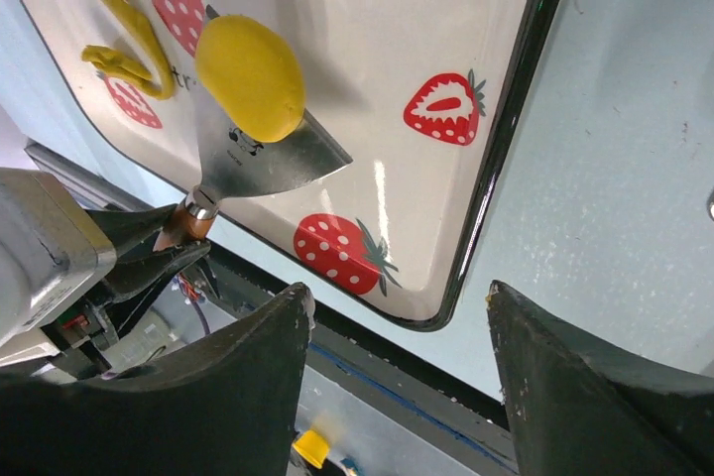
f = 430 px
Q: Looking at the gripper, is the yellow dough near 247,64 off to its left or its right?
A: Left
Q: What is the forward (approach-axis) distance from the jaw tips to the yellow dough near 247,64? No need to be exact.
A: 7 cm
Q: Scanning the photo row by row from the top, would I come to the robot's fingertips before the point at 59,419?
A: Yes
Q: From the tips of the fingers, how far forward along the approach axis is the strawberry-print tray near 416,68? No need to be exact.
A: 8 cm
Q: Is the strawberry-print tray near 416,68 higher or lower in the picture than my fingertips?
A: Higher
